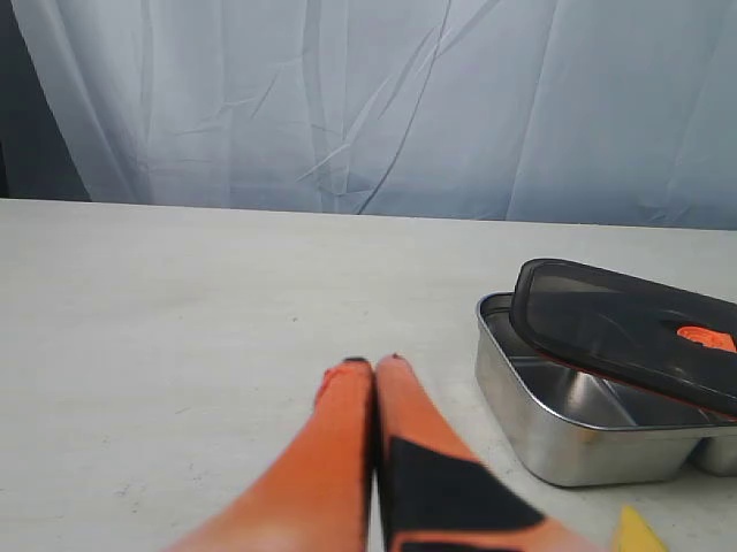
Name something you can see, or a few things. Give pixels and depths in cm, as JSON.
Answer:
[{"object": "steel lunch box", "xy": [553, 442], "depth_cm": 33.8}, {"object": "pale table", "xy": [174, 346], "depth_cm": 44.6}]

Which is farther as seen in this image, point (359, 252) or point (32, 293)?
point (359, 252)

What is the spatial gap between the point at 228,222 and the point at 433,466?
615mm

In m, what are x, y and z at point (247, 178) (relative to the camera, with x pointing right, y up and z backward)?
(-0.157, 0.093, -0.743)

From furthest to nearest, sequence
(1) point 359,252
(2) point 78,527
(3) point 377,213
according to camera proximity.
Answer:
(3) point 377,213 → (1) point 359,252 → (2) point 78,527

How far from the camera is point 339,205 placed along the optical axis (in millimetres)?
786

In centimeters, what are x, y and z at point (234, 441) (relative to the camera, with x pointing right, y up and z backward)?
(-8.5, -12.3, -36.6)

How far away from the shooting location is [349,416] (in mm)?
90

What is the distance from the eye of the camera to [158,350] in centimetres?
44.0

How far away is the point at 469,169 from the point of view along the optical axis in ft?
2.612

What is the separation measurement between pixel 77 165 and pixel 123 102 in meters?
0.100

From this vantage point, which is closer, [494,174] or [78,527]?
[78,527]

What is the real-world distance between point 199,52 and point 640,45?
1.838ft

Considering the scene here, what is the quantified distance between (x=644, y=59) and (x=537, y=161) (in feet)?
0.609

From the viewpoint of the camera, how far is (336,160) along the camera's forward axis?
29.79 inches

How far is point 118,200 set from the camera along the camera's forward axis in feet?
2.401

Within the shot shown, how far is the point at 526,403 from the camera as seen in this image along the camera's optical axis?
0.347 metres

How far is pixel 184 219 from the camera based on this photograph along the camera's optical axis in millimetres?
658
